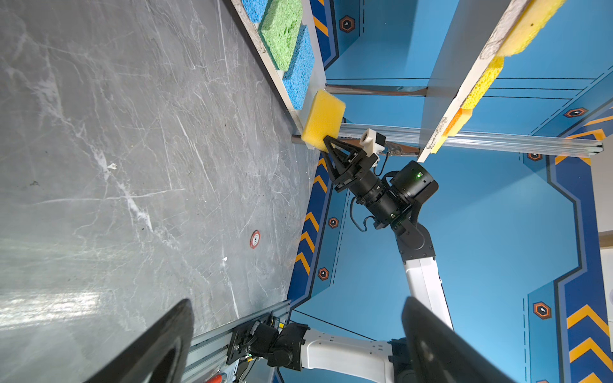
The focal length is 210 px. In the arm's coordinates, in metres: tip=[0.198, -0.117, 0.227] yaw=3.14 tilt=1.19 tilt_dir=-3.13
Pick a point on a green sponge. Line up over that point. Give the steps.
Green sponge: at (279, 27)
Where the gripper would land: (28, 209)
Gap right in the image ≈ 0.277 m
Gap up in the image ≈ 0.144 m
Image right, in the arm's axes = (cos(yaw), sin(yaw)) = (cos(3.14), sin(3.14)) = (-1.000, 0.002)
Image up, in the arm's axes = (-sin(yaw), cos(yaw)) = (-0.002, -1.000)
Move = gap right × image right + gap up × image up = 0.277 × (-1.000, 0.002) + 0.144 × (-0.002, -1.000) = (-0.277, -0.143) m
Goal = tip + move = (0.198, -0.117) + (-0.277, -0.143) = (-0.079, -0.260) m
Length of the move = √((-0.277)² + (-0.143)²) = 0.312 m
Lined up already (within 0.02 m)? 0.312 ≥ 0.02, so no
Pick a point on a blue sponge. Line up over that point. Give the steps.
Blue sponge: at (297, 77)
Where the gripper would land: (28, 209)
Gap right in the image ≈ 0.351 m
Gap up in the image ≈ 0.084 m
Image right, in the arm's axes = (cos(yaw), sin(yaw)) = (cos(3.14), sin(3.14)) = (-1.000, 0.002)
Image up, in the arm's axes = (-sin(yaw), cos(yaw)) = (-0.002, -1.000)
Move = gap right × image right + gap up × image up = 0.351 × (-1.000, 0.002) + 0.084 × (-0.002, -1.000) = (-0.351, -0.083) m
Goal = tip + move = (0.198, -0.117) + (-0.351, -0.083) = (-0.153, -0.200) m
Length of the move = √((-0.351)² + (-0.083)²) = 0.361 m
Lined up already (within 0.02 m)? 0.361 ≥ 0.02, so no
